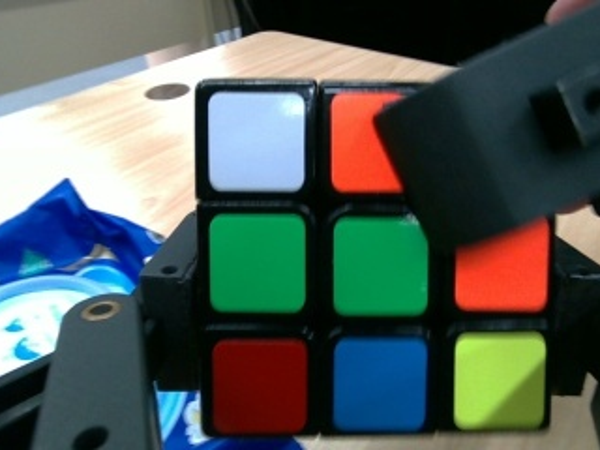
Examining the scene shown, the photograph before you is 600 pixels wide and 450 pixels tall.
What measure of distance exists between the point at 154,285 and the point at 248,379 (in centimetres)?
2.4

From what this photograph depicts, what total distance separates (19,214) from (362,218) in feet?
0.759

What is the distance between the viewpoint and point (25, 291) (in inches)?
7.47

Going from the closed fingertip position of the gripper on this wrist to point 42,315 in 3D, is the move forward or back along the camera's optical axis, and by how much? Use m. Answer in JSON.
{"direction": "forward", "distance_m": 0.067}

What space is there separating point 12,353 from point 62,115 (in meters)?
0.325

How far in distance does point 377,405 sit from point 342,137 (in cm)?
4.7

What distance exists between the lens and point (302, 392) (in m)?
0.071

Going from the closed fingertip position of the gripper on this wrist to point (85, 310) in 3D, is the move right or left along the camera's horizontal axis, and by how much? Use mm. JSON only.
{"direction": "left", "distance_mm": 50}

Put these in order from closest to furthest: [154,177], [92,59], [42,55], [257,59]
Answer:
[154,177] < [257,59] < [42,55] < [92,59]

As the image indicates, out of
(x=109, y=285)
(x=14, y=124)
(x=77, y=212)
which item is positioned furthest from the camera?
(x=14, y=124)

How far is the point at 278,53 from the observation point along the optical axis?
21.43 inches

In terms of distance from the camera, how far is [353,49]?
0.550 m

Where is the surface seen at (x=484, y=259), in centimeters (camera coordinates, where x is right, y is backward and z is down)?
(3.0, -6.6, 0.6)

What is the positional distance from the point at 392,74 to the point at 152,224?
1.109 feet

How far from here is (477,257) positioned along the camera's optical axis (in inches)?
2.60

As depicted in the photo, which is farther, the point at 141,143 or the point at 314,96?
the point at 141,143

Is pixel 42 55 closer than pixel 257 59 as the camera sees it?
No

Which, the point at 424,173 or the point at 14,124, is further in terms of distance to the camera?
the point at 14,124

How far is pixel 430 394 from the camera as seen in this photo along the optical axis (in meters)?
0.070

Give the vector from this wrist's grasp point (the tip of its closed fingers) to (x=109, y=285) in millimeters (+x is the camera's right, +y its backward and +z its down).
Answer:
(-106, -89, 23)

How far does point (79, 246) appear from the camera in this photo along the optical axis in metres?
0.234

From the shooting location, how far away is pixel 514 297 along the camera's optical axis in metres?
0.067

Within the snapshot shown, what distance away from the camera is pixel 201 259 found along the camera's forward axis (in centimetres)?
7.1

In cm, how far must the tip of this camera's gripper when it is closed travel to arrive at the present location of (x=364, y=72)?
41.8

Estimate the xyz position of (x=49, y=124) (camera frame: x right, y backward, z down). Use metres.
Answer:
(-0.244, -0.401, -0.098)

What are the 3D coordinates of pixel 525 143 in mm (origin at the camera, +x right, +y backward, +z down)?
(31, -55, -11)
